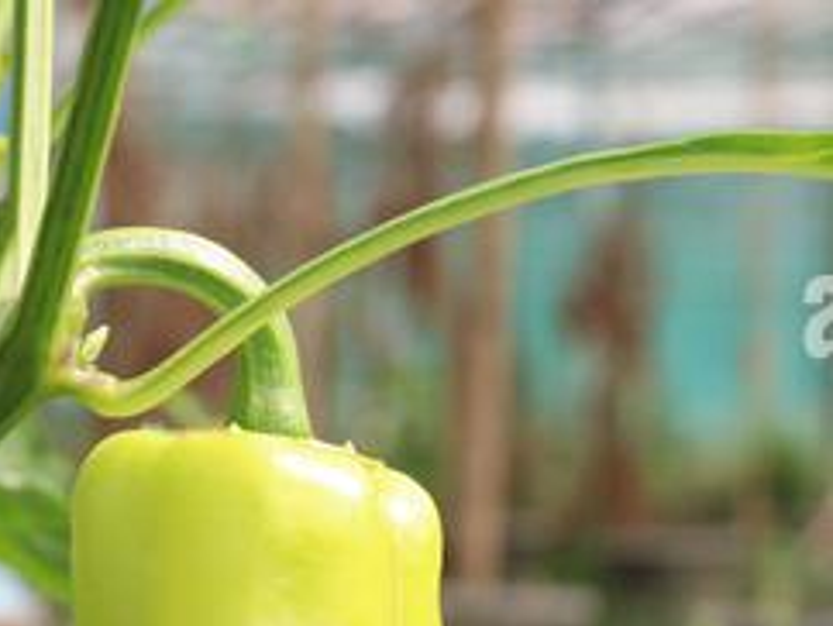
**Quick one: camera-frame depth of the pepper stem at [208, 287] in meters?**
0.501

